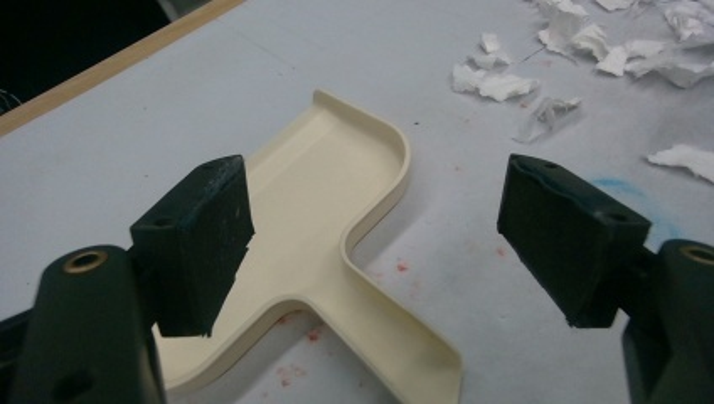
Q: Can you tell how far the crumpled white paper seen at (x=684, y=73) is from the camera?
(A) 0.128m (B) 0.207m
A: (B)
